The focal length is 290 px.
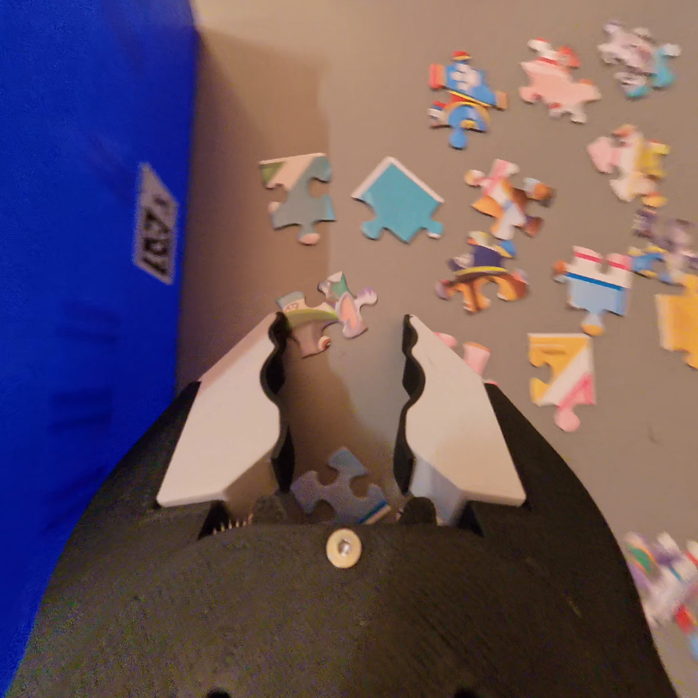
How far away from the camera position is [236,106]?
16.1cm

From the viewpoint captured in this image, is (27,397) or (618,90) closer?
(27,397)

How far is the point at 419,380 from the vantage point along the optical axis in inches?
3.86

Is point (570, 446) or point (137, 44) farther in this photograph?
point (570, 446)

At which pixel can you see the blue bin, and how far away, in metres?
[83, 264], 0.079 metres

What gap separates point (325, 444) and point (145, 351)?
0.090 meters

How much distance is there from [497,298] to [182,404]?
15.8 centimetres

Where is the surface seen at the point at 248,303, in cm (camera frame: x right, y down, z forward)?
(-5.2, -2.4, 15.2)

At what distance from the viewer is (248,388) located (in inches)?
3.55

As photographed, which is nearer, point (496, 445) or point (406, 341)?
point (496, 445)

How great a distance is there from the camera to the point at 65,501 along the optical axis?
75 millimetres

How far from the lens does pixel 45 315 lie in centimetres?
6.7

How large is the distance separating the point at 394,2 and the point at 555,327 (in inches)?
8.34

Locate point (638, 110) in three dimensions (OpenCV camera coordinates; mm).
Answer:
(176, -145, 178)

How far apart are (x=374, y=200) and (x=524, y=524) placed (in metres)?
0.157

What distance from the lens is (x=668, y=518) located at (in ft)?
0.521

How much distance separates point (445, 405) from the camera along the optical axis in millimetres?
84

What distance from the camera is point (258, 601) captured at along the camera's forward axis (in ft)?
0.145
